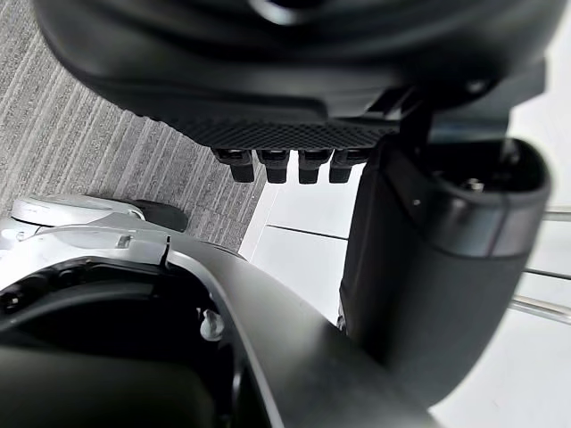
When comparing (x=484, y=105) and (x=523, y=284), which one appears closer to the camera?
(x=484, y=105)

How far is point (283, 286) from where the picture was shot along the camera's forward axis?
0.076 metres

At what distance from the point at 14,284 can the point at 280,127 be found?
8.9cm

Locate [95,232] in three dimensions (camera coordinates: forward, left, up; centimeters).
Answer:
(9.8, 7.5, -0.1)

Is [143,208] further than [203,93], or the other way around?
[143,208]

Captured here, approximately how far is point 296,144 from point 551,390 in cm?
20.8

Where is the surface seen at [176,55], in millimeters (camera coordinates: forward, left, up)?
(44, 20, 29)

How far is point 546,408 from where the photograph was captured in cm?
15.5

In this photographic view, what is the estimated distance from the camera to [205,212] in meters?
0.625

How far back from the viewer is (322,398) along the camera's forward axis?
0.045 meters

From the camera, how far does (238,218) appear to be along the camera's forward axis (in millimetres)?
666

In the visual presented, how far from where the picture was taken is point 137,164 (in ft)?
1.800

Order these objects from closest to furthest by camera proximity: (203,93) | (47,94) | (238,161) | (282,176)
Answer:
(203,93)
(238,161)
(282,176)
(47,94)

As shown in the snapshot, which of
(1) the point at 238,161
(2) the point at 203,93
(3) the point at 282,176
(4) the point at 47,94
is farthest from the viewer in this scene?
(4) the point at 47,94

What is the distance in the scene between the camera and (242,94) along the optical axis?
50 millimetres

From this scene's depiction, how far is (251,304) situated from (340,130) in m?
0.050

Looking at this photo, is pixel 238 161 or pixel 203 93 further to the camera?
pixel 238 161

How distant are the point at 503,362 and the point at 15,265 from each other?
26.6 centimetres

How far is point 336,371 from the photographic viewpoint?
5.0cm

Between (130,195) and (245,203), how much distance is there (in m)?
0.246

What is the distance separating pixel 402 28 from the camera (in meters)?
0.039

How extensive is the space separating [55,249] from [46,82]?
0.589 meters

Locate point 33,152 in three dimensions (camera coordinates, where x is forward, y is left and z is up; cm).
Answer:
(46.8, 47.2, 13.9)
